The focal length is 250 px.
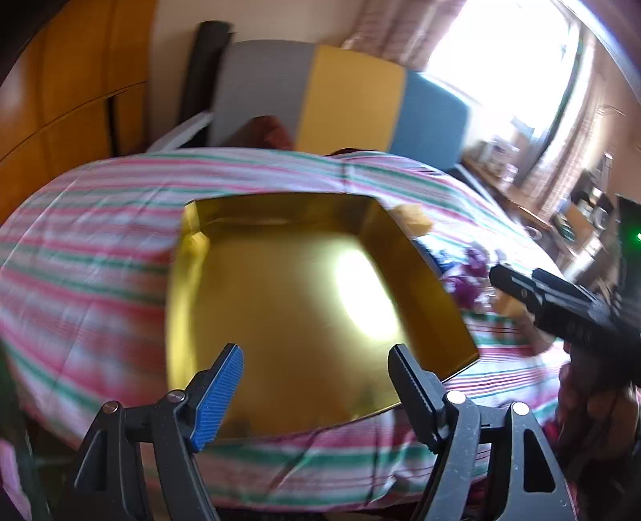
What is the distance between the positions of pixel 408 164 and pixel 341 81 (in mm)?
526

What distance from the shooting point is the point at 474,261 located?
37.0 cm

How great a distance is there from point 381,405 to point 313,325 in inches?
4.16

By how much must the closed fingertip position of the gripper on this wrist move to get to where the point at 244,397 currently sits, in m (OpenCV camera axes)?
(-0.061, 0.066, 0.058)

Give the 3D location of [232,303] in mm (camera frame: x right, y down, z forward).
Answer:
(-86, 26, 246)

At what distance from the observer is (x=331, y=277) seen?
0.970ft

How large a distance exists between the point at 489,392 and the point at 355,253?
0.863 feet

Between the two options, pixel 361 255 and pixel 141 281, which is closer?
pixel 141 281

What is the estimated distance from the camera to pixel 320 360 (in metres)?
0.23

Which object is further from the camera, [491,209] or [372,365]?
[491,209]

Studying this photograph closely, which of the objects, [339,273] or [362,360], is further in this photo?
[339,273]

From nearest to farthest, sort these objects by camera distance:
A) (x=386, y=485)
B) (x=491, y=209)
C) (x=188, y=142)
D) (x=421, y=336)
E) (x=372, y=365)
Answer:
(x=386, y=485) → (x=372, y=365) → (x=421, y=336) → (x=491, y=209) → (x=188, y=142)

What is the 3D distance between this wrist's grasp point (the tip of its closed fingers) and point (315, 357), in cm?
10.4

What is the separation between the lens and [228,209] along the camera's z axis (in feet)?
1.00

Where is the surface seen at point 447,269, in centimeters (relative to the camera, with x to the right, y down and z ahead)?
(19.7, -1.5, 33.0)

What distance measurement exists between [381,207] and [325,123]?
72.8 centimetres

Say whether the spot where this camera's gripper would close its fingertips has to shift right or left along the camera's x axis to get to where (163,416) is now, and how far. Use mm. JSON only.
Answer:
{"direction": "left", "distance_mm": 51}

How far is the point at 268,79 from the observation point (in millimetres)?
717

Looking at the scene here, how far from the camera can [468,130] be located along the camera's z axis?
107.4cm

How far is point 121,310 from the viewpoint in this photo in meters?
0.21

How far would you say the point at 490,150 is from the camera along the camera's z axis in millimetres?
973

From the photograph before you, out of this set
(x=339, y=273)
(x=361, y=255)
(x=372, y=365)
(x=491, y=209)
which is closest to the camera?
(x=372, y=365)

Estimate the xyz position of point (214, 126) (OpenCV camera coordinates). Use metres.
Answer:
(-0.421, -0.636, 0.822)

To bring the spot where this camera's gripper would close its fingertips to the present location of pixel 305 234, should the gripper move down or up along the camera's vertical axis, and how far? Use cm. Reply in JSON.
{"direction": "up", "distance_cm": 9.6}

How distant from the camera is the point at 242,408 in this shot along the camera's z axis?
0.594ft

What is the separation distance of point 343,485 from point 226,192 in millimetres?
425

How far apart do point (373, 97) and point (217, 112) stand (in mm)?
638
